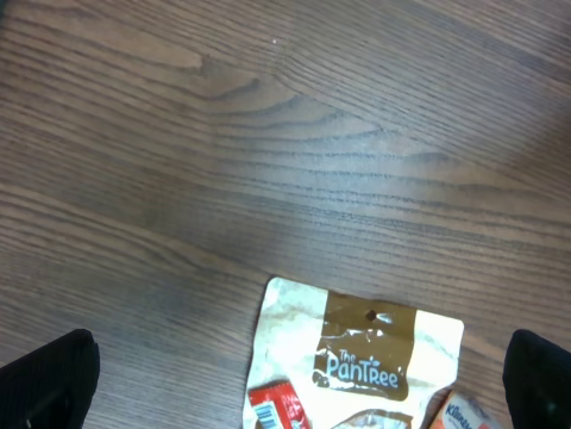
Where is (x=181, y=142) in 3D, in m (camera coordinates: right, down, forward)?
(-0.070, -0.048, 0.262)

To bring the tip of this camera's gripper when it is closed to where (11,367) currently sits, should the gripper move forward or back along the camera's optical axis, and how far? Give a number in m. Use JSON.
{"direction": "back", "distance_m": 0.022}

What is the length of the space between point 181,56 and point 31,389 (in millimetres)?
230

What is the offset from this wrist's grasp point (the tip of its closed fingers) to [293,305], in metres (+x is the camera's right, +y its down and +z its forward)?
(0.004, 0.030, 0.177)

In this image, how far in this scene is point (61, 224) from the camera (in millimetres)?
260

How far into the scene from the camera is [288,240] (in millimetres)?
275

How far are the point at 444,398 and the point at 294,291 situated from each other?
150 mm

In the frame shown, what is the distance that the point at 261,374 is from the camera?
0.267 m

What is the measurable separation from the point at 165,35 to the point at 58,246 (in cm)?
15.7

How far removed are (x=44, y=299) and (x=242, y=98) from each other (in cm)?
19.1

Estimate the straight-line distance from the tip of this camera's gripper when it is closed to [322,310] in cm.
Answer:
18.3

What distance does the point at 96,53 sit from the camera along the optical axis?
25.2cm

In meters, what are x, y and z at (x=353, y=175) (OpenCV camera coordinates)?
(0.049, -0.027, 0.275)

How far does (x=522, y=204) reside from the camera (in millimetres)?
289

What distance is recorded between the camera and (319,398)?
0.263 m

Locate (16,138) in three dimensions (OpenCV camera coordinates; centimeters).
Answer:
(-17.4, -4.9, 25.2)

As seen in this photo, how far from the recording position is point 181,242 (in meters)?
0.268

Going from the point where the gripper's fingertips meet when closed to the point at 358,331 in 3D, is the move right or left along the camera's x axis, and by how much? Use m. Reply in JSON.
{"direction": "right", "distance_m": 0.050}

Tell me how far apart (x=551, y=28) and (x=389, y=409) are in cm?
30.2

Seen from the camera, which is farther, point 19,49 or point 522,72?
point 522,72

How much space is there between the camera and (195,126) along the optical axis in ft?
0.859

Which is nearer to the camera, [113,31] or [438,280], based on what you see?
[113,31]

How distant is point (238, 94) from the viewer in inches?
10.33

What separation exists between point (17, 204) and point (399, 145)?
262 mm
